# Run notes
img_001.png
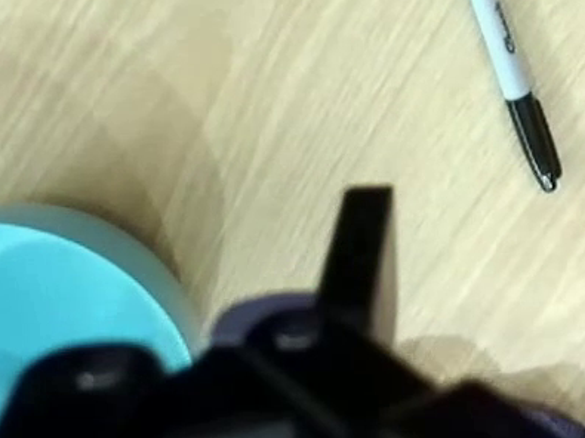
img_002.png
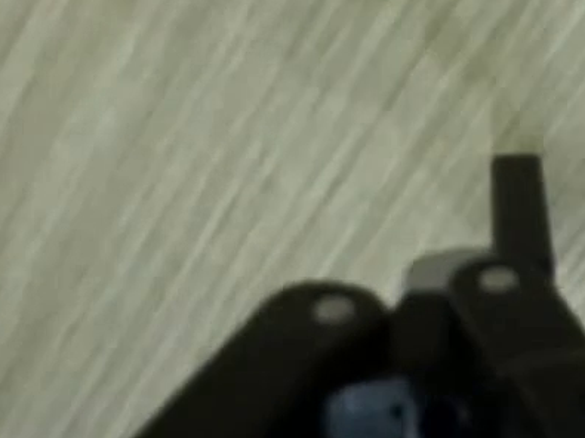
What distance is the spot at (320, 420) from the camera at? 109 mm.
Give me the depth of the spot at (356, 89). 162 mm.
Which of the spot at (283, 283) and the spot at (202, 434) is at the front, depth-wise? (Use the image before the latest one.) The spot at (202, 434).
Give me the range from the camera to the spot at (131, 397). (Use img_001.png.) 110 mm.
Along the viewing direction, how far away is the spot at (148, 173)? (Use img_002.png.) 171 mm.
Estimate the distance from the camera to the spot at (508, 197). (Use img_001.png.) 507 mm.
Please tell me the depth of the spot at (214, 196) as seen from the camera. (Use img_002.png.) 172 mm.
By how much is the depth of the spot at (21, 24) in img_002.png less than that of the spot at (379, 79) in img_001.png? 327 mm.
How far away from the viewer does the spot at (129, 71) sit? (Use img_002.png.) 165 mm.
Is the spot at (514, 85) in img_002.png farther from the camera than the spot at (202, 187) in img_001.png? No.
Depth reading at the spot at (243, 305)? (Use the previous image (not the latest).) 535 mm.
